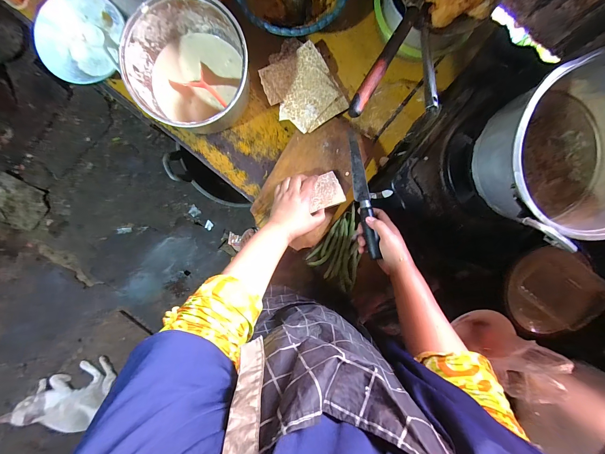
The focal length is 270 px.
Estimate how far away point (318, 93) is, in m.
0.520
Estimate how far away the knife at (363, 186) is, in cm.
50.0
